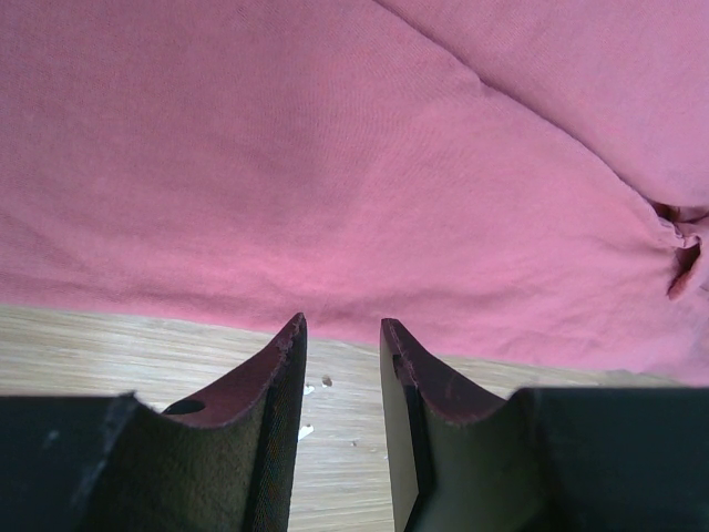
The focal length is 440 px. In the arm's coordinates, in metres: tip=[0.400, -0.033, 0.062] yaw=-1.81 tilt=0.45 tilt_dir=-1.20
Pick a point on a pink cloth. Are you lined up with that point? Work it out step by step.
Pink cloth: at (454, 166)
Going straight down, the gripper lands at: (305, 250)
Gap right in the image: about 0.067 m
Gap up in the image: about 0.030 m
Image right, in the arm's axes = (cos(yaw), sin(yaw)) = (cos(-1.81), sin(-1.81)) = (-0.237, -0.972)
Image up, in the arm's axes = (-sin(yaw), cos(yaw)) = (0.972, -0.237)
Move = gap right * image right + gap up * image up = 0.067 * (-0.237, -0.972) + 0.030 * (0.972, -0.237) = (0.013, -0.072) m
New position = tip + move = (0.400, -0.033) + (0.013, -0.072) = (0.413, -0.105) m
Distance to move = sqrt(0.013^2 + (-0.072)^2) = 0.073 m
Lined up (within 0.02 m)? 0.073 >= 0.02, so no
